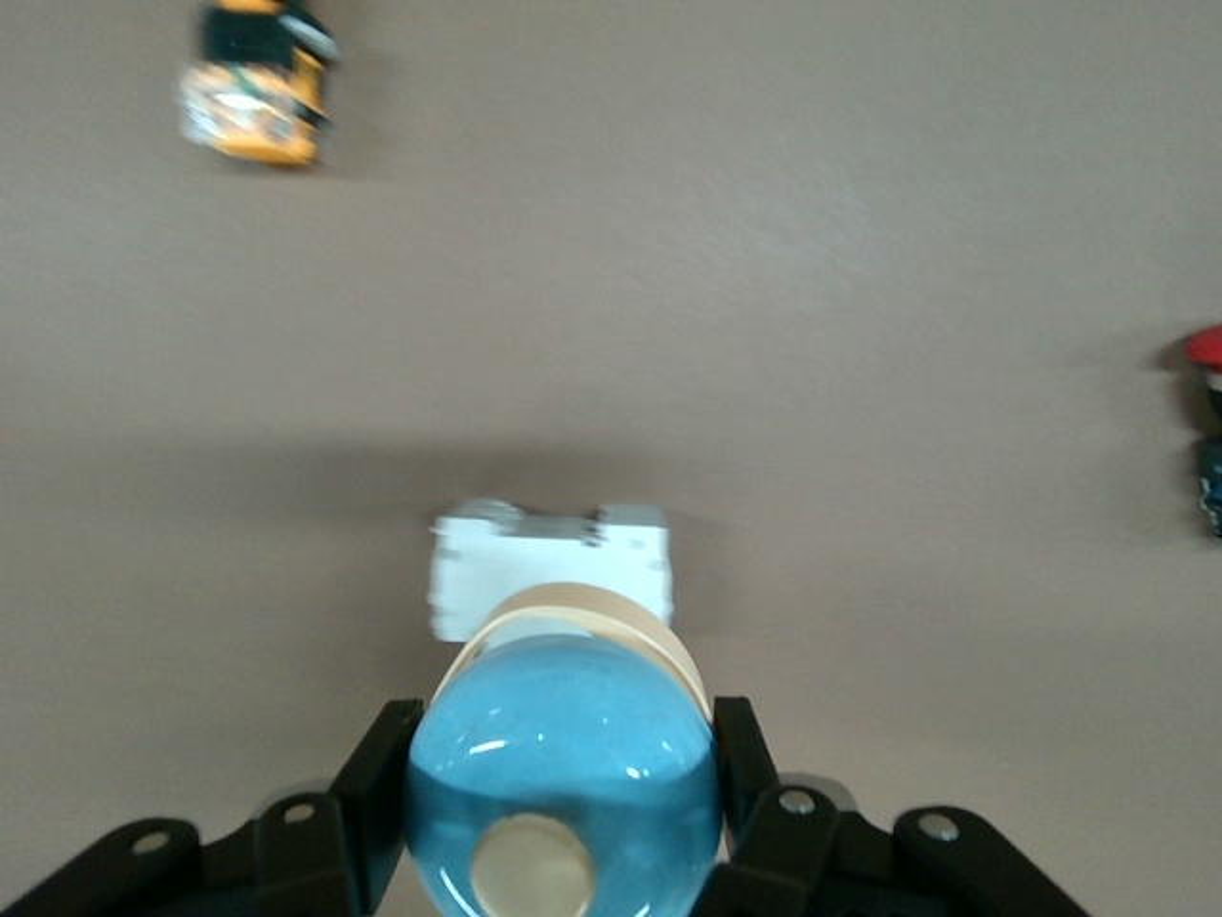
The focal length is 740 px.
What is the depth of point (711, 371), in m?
0.27
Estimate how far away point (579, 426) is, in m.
0.27
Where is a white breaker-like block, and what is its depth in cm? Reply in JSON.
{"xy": [493, 553], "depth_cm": 24.1}
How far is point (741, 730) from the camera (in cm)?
13.8
